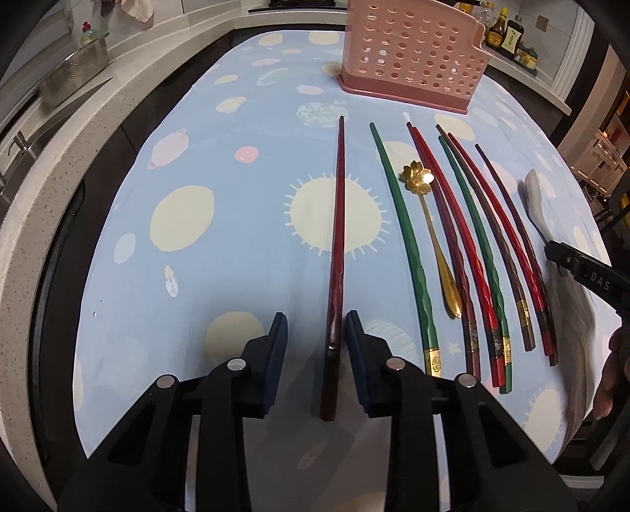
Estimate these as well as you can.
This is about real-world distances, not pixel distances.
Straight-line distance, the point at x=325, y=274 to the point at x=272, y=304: 3.4 cm.
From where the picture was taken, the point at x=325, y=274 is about 13.9 cm away.
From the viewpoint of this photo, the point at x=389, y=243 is 15.0 cm away.
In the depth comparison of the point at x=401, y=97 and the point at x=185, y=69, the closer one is the point at x=401, y=97.
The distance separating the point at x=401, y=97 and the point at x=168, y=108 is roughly 35.3 cm.
